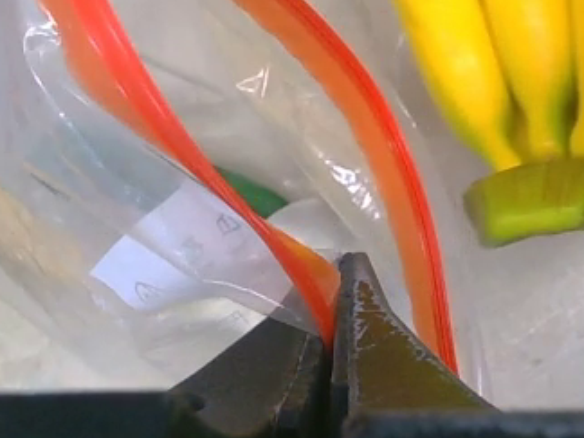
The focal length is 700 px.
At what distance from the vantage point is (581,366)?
353 mm

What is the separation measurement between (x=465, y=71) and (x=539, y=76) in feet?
0.085

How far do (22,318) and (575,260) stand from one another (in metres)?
0.273

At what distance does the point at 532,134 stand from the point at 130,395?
0.225 meters

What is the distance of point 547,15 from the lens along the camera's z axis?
0.223 meters

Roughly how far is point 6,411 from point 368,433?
1.7 cm

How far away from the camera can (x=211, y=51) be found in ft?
1.123

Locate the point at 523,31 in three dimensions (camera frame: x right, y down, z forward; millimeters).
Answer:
(79, -64, 226)

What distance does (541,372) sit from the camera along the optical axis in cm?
35.4

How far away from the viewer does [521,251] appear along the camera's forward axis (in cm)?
34.8

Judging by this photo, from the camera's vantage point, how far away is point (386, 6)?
0.338 meters

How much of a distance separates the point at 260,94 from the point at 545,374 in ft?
0.663

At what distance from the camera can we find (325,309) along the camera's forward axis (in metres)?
0.112

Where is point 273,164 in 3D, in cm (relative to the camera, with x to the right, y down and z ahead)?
(-0.9, -2.7, 35.2)

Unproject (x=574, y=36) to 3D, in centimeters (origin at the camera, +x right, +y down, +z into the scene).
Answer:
(9.6, -6.2, 22.5)

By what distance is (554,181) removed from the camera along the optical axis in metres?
0.225

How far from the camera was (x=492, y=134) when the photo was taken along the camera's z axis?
0.243m
